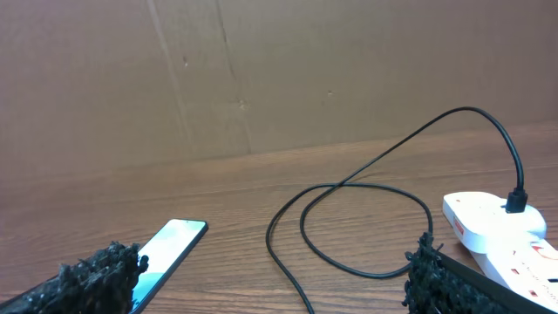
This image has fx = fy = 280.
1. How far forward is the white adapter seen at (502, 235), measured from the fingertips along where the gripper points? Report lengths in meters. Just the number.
0.137
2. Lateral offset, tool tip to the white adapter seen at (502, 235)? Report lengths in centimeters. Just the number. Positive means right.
21.1
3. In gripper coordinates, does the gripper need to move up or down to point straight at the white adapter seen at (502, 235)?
down
